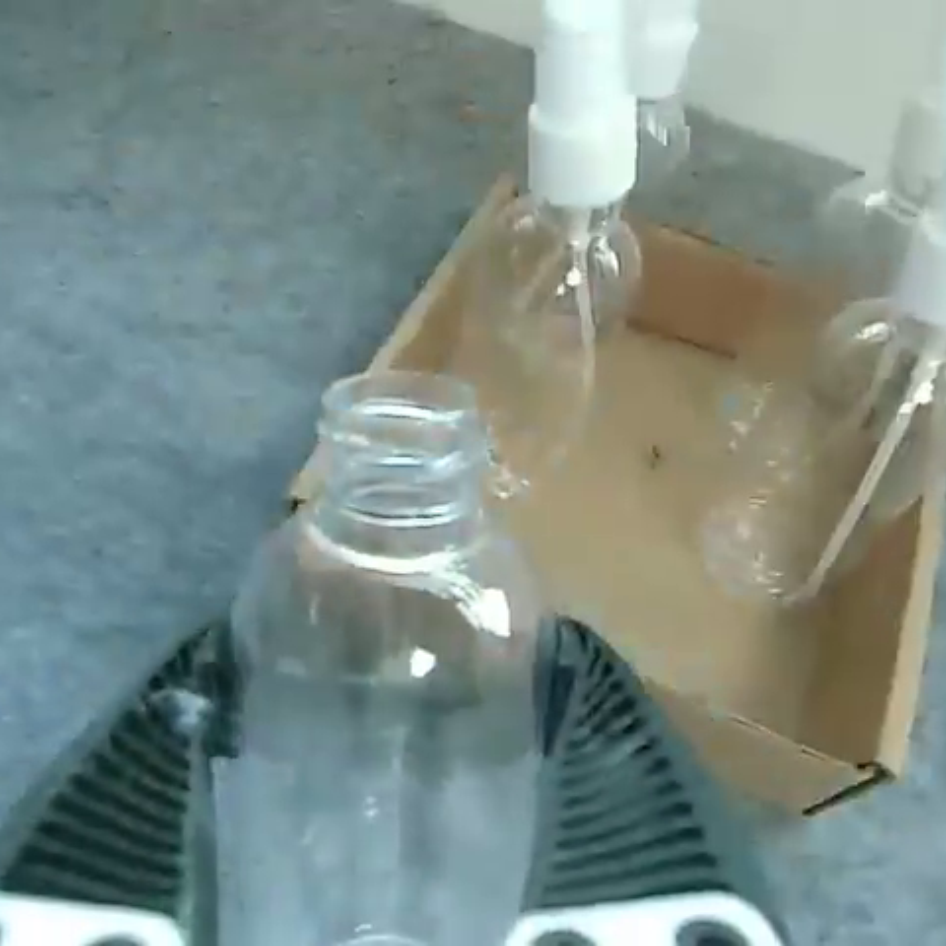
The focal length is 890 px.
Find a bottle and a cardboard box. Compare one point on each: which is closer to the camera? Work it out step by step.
Bottle: at (377, 793), depth ~ 10.7 cm
Cardboard box: at (793, 700), depth ~ 24.0 cm
Depths: 10.7 < 24.0
Answer: bottle
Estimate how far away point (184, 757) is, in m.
0.092
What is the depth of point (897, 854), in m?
0.220
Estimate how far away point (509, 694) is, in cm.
10.7
